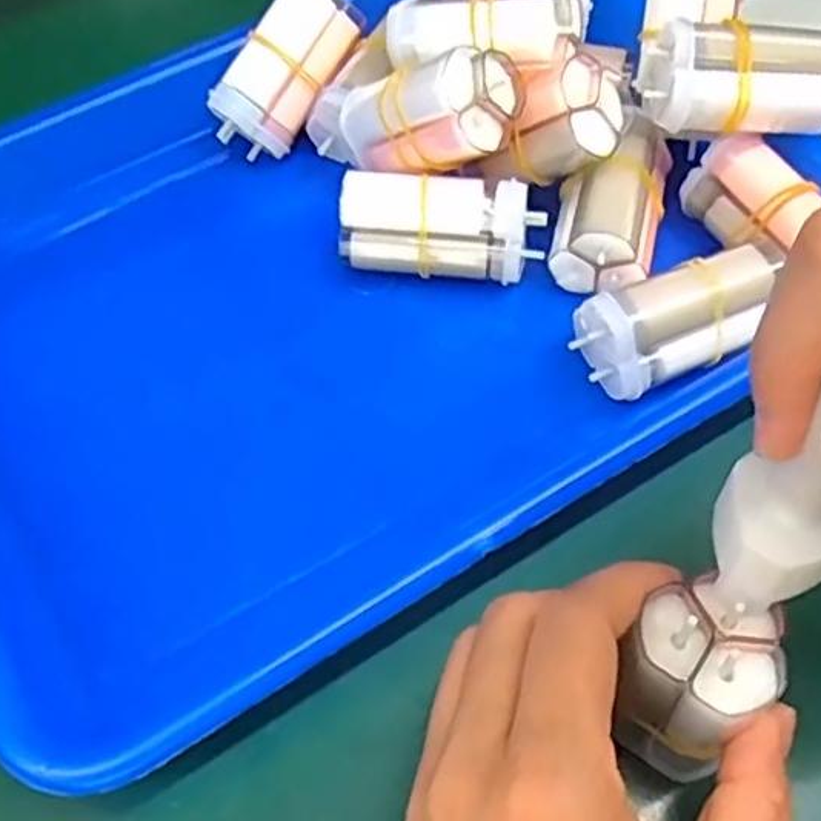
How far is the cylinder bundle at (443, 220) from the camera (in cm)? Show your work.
Opposite edges: (338, 211), (547, 224)
Physical size ~ 7.5 cm
Size in pixels = sqrt((547 - 338)**2 + (224 - 211)**2) = 209 px
Focal length ~ 930 px
Depth = focal length * physical size / size in pixels = 930 * 7.5 / 209 = 33.4 cm
